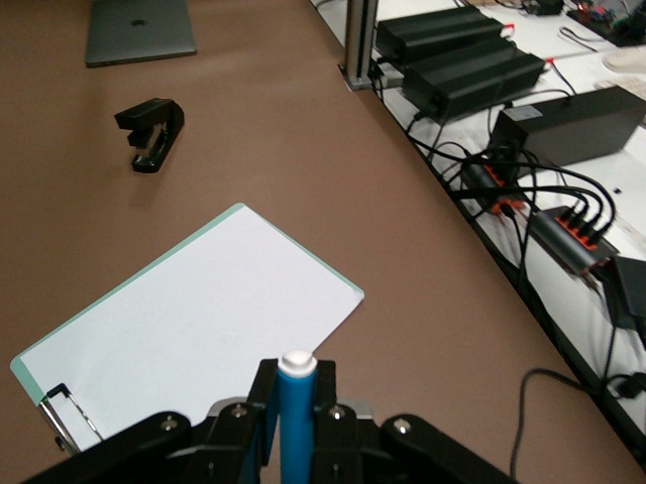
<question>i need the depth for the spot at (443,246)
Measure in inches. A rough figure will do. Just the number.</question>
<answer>20</answer>
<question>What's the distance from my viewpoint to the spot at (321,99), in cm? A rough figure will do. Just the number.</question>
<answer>70</answer>
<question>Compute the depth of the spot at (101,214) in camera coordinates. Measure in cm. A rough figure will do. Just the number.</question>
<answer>52</answer>
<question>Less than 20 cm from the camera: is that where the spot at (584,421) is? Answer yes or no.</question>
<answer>No.</answer>
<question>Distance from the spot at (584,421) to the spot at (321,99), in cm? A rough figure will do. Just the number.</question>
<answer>60</answer>
